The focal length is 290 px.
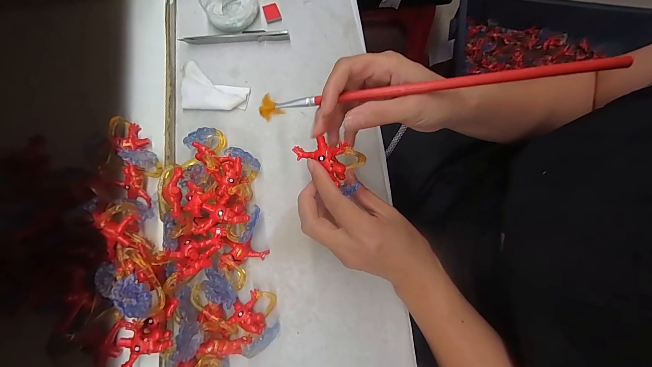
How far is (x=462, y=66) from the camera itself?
903 millimetres

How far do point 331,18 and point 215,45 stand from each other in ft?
0.473

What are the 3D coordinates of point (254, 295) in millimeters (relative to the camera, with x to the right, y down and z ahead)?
(-68, 106, 273)

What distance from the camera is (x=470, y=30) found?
0.982 meters

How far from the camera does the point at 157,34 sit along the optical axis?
33.0 centimetres

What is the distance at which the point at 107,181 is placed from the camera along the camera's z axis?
0.281 meters

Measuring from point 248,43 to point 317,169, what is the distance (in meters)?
0.218

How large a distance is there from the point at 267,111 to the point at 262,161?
9.3 centimetres

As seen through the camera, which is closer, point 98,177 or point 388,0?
point 98,177

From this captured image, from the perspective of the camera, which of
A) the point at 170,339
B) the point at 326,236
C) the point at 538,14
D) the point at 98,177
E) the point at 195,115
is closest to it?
the point at 326,236

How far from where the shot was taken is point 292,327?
0.914 feet

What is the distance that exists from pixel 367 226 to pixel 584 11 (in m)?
1.167

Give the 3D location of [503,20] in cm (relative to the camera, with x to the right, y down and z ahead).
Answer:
(58.4, -53.9, 95.3)

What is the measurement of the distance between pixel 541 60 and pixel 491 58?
17.7 centimetres

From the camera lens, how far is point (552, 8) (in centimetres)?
90.0

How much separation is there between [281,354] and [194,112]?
272 millimetres

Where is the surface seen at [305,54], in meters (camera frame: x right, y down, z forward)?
(-0.025, -0.153, 0.342)

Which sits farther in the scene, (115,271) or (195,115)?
(195,115)

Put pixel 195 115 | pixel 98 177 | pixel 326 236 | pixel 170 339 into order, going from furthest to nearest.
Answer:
pixel 195 115, pixel 98 177, pixel 170 339, pixel 326 236

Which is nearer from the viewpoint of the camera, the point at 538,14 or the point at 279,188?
the point at 279,188

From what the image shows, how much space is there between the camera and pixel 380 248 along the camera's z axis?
211 mm

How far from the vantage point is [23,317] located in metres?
0.268

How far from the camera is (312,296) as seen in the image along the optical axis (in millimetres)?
285
